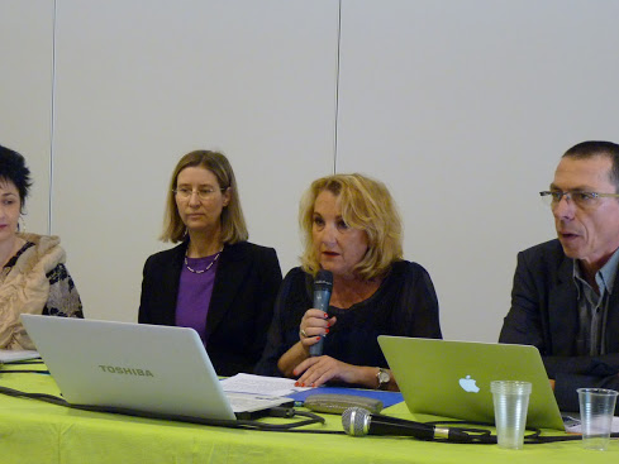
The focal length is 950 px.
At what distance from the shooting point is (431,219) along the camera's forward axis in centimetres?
410

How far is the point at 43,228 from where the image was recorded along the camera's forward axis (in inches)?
196

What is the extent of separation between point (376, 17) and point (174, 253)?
1484mm

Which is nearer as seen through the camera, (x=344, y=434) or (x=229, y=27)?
(x=344, y=434)

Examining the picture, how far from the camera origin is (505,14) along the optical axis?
156 inches

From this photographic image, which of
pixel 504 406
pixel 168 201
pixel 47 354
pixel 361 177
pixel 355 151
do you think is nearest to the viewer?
pixel 504 406

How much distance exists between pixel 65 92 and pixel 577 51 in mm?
2560

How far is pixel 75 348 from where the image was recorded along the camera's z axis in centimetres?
178

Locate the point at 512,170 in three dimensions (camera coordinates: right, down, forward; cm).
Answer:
(84, -26, 394)

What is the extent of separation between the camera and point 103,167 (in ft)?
15.8

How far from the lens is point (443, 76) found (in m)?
4.07

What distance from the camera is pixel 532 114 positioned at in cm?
391

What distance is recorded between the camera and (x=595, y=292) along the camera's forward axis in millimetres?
2422

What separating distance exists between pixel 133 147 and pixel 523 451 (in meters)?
3.53

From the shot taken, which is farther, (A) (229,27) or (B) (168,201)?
(A) (229,27)

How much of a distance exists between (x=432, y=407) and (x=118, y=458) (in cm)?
62

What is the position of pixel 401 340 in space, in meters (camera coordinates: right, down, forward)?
(0.17, 0.21, 1.79)

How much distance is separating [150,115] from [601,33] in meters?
2.15

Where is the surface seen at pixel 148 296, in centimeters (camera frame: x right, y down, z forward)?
(-58, 23, 344)

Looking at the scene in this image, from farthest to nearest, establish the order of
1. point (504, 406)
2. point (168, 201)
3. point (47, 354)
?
point (168, 201) → point (47, 354) → point (504, 406)

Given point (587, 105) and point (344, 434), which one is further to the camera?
point (587, 105)

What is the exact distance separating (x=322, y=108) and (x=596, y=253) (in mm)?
2116

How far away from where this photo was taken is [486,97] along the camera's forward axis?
157 inches
